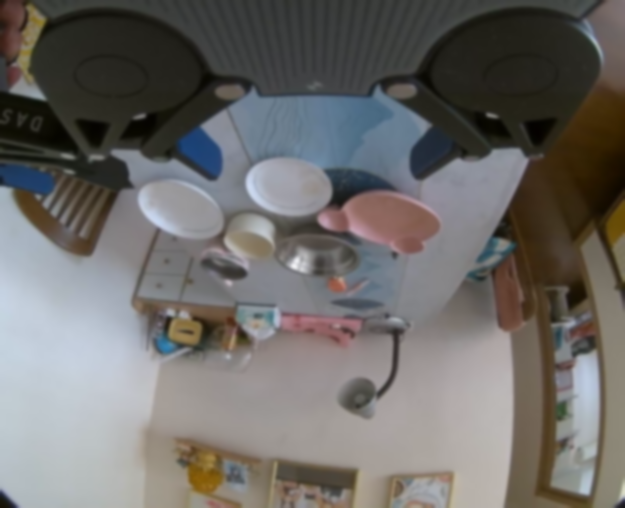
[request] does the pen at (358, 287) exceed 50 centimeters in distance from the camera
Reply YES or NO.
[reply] YES
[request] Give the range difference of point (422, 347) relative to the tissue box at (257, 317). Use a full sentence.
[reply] The extra depth of point (422, 347) over the tissue box at (257, 317) is 17.5 centimeters.
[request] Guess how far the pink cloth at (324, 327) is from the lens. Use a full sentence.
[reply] From where the picture was taken, the pink cloth at (324, 327) is about 128.6 centimeters away.
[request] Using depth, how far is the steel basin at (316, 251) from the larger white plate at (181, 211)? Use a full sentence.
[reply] Measured point to point, the steel basin at (316, 251) and the larger white plate at (181, 211) are 33.2 centimeters apart.
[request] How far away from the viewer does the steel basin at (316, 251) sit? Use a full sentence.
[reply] Measured from the camera, the steel basin at (316, 251) is 69.9 centimeters away.
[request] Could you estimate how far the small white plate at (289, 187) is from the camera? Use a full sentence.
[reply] Seen from the camera, the small white plate at (289, 187) lies at a depth of 52.4 centimeters.
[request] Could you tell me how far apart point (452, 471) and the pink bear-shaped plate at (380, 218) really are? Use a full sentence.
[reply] The segment joining point (452, 471) and the pink bear-shaped plate at (380, 218) has a length of 121.8 centimeters.
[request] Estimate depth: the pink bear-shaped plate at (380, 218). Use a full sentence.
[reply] The scene depth at the pink bear-shaped plate at (380, 218) is 55.9 centimeters.
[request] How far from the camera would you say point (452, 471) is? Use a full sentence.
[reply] The camera is separated from point (452, 471) by 91.0 centimeters.
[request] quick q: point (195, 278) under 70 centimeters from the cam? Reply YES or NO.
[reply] NO
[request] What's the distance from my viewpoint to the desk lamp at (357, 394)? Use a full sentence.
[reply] Relative to the camera, the desk lamp at (357, 394) sits at a depth of 93.8 centimeters.
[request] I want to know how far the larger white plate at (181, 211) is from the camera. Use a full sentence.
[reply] In this image, the depth of the larger white plate at (181, 211) is roughly 61.4 centimeters.
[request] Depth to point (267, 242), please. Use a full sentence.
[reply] The distance between the camera and point (267, 242) comes out to 63.1 centimeters.
